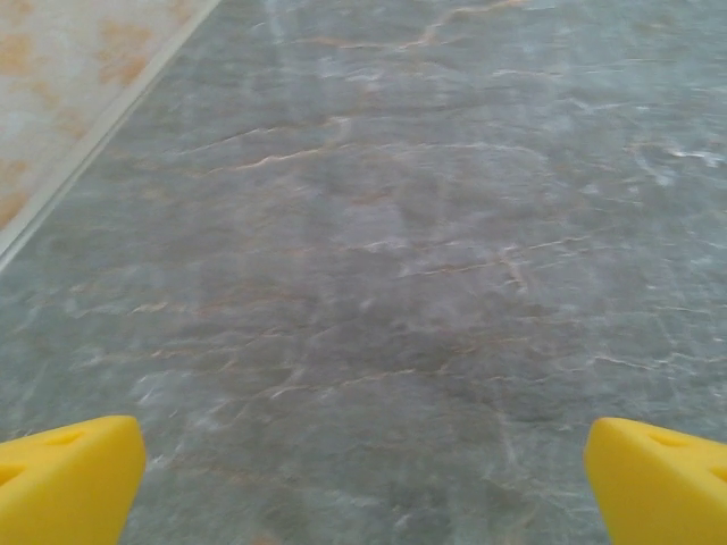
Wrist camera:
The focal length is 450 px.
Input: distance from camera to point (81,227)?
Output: 21.8 centimeters
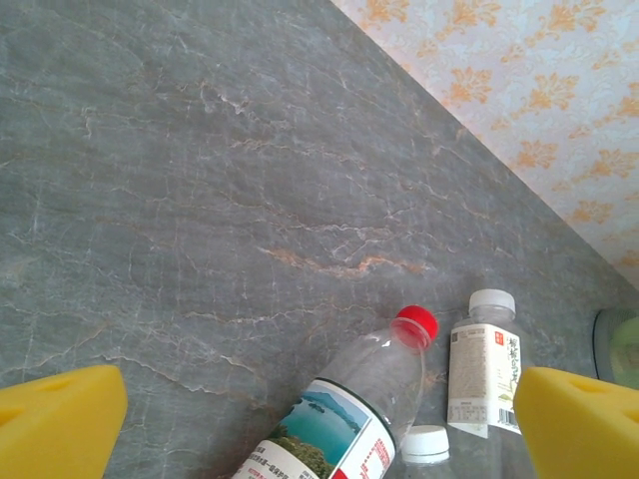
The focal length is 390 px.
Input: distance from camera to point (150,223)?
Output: 24.1 centimeters
